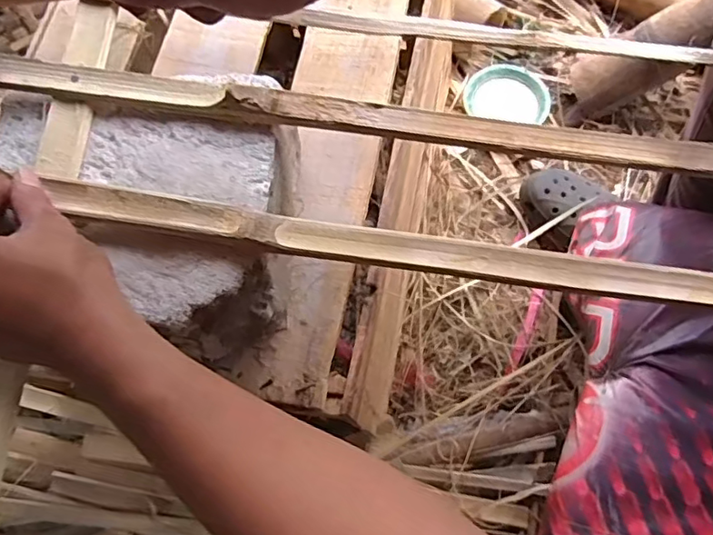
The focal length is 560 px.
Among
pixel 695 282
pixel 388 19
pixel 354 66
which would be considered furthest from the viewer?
pixel 354 66

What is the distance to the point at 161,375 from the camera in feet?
0.918

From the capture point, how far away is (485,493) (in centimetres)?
64.6

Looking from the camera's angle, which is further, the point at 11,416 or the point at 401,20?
the point at 401,20

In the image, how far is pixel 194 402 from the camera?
276 millimetres

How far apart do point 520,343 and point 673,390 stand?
0.263 metres

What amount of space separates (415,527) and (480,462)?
461 mm

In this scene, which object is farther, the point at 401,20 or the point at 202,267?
the point at 401,20

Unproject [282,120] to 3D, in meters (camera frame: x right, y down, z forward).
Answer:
(-0.048, -0.099, 0.388)

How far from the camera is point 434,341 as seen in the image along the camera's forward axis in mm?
746

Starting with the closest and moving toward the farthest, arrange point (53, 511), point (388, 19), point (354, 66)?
point (388, 19) → point (354, 66) → point (53, 511)

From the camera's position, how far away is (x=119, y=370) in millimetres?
280

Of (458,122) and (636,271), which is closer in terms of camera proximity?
(636,271)

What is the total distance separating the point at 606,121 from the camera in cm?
83.8

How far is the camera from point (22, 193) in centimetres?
34.9

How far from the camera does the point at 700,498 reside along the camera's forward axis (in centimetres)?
41.7

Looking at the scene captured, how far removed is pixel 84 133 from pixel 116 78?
0.141 ft

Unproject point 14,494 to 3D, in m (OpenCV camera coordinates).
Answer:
(-0.365, 0.246, 0.641)

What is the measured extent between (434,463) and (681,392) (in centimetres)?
30.7

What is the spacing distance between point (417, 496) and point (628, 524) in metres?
0.264

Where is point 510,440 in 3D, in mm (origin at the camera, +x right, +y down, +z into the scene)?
(191, 213, 660)

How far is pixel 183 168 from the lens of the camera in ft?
1.262

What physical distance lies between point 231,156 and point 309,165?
0.114 meters
